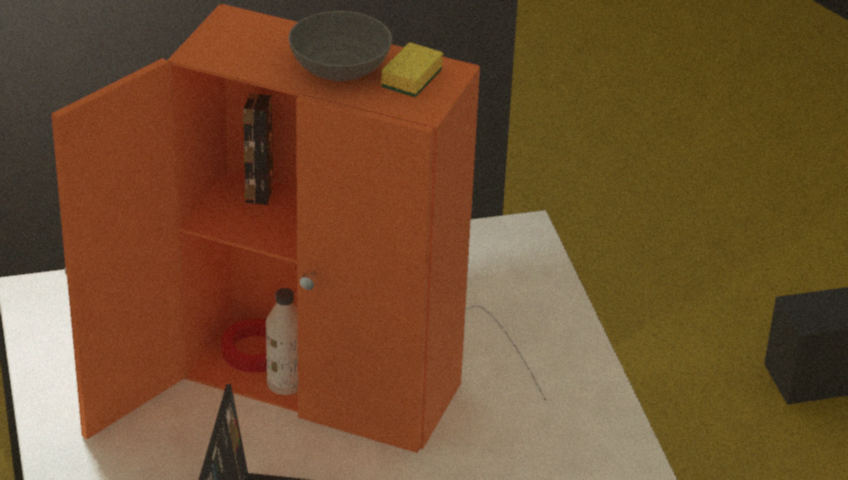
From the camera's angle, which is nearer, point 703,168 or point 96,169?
point 96,169

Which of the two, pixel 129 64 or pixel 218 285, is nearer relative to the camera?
pixel 218 285

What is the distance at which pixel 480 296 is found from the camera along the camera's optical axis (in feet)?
12.064

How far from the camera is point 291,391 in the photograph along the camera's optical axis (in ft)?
11.296

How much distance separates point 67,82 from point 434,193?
1040 millimetres

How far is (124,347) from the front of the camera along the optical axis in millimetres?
3315

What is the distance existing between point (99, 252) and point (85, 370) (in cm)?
21.6

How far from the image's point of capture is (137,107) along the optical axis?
10.114 feet

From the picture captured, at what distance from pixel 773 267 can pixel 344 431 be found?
1.987 m

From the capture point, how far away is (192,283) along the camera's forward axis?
3.392 metres

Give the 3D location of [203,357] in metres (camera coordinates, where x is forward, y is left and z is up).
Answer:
(3.513, 0.375, -0.200)

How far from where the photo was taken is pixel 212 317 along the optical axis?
138.40 inches

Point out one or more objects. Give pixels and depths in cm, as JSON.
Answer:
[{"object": "bottle", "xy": [282, 344], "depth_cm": 337.8}, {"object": "box", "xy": [258, 148], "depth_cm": 327.0}]

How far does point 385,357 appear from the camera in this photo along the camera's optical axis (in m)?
3.252

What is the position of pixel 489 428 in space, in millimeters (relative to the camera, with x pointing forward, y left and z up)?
(3405, -108, -310)

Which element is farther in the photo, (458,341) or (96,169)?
(458,341)

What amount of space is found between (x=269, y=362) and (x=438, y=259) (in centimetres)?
41.8

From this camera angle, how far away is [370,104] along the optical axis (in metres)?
3.016
